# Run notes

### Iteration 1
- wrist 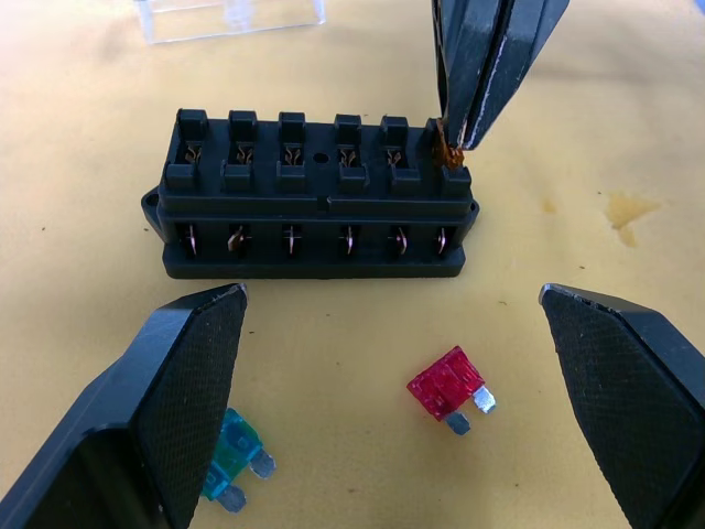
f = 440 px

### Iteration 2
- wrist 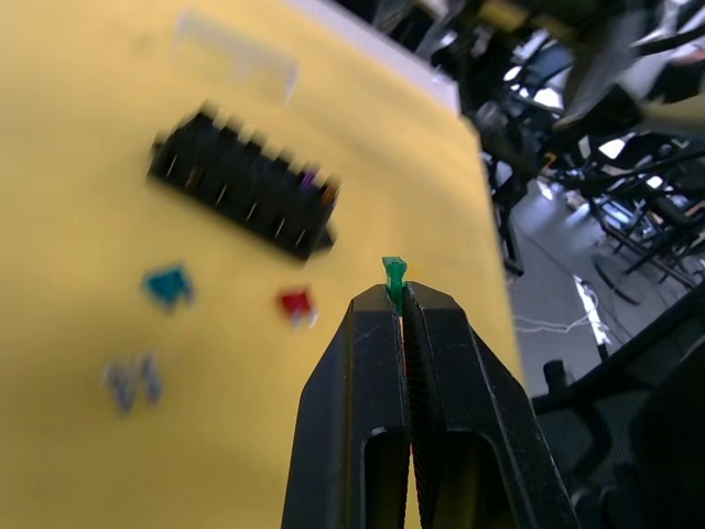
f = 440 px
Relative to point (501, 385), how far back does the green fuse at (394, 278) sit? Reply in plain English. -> The offset in depth of the green fuse at (394, 278) relative to point (501, 385) is 0.035 m.
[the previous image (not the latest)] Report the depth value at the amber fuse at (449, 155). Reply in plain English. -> From where the picture was taken, the amber fuse at (449, 155) is about 0.131 m away.
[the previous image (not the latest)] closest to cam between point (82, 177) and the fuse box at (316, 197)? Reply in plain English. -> For point (82, 177) versus the fuse box at (316, 197), closer to the camera is the fuse box at (316, 197).
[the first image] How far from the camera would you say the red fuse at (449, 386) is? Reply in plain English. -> The depth at the red fuse at (449, 386) is 0.121 m.
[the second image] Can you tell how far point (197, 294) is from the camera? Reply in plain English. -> Seen from the camera, point (197, 294) lies at a depth of 0.200 m.
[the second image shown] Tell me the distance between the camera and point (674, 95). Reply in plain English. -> Point (674, 95) appears at a camera distance of 0.317 m.
